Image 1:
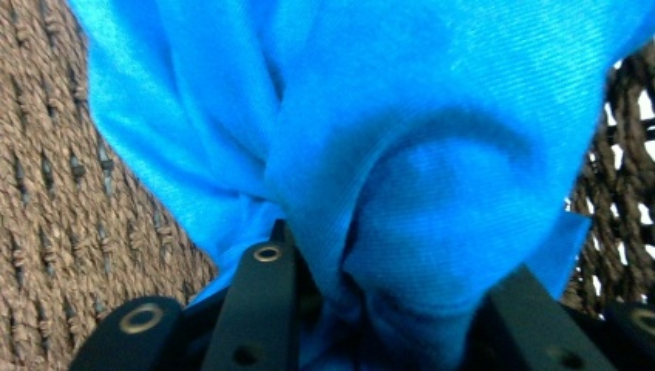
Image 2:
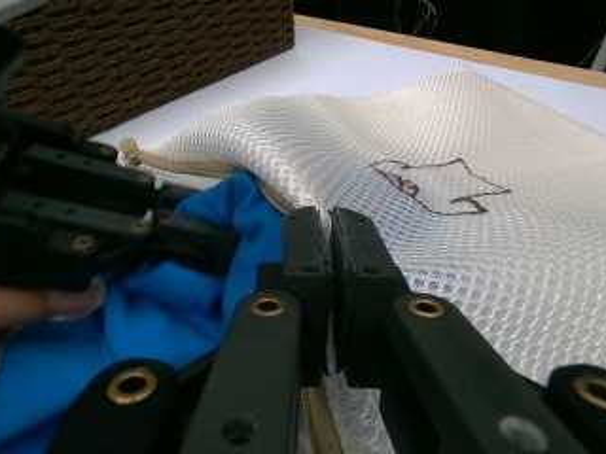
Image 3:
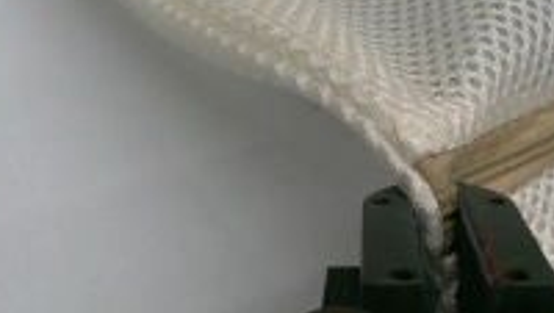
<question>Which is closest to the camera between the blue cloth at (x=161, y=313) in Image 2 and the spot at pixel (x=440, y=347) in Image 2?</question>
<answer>The spot at pixel (x=440, y=347) in Image 2.</answer>
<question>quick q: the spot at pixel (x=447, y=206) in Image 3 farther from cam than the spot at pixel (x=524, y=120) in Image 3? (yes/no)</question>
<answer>No.</answer>
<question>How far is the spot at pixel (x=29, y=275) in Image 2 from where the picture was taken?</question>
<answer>0.132m.</answer>
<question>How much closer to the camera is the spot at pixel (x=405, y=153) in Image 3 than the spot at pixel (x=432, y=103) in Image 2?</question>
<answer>0.184m.</answer>
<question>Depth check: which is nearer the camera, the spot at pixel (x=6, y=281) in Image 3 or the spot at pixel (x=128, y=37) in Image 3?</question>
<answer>The spot at pixel (x=6, y=281) in Image 3.</answer>
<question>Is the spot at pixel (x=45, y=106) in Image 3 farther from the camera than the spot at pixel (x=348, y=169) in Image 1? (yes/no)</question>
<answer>Yes.</answer>
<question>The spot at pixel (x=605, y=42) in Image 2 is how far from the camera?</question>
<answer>1.293m.</answer>
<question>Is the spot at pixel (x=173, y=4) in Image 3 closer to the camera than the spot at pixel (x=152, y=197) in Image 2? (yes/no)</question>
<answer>Yes.</answer>
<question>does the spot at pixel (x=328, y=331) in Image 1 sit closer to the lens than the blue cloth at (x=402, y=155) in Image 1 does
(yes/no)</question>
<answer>No.</answer>
